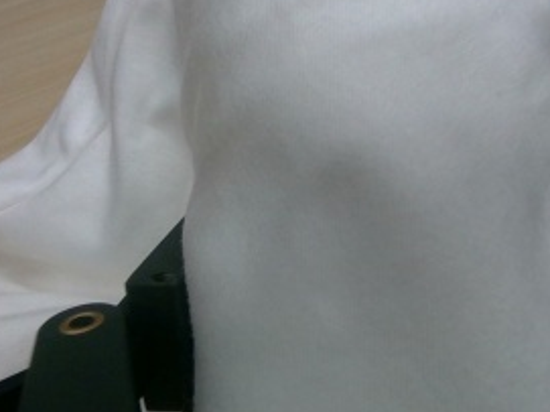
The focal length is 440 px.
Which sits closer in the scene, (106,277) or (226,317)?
(226,317)

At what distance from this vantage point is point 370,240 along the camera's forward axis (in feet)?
0.189

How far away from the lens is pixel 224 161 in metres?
0.072

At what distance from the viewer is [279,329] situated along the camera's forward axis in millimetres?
63

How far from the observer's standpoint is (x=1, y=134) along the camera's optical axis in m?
0.201

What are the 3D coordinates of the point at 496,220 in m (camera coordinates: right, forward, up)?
(0.029, 0.055, -0.002)

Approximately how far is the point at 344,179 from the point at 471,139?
19 mm

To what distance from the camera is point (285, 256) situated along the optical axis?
0.063 metres

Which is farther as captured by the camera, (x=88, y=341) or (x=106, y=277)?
(x=106, y=277)

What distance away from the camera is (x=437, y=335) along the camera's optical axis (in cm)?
5.4

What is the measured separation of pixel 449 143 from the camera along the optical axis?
0.189 feet

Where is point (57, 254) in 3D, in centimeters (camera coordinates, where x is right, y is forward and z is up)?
(-6.8, 15.0, -1.5)

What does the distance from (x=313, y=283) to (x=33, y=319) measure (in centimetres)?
10.5

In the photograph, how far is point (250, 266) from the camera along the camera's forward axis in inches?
2.62

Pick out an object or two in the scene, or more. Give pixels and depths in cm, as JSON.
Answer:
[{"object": "white cloth", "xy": [394, 210], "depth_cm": 5.6}]

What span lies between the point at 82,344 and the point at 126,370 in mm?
11

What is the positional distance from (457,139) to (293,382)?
0.041 metres

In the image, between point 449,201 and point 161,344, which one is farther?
point 161,344
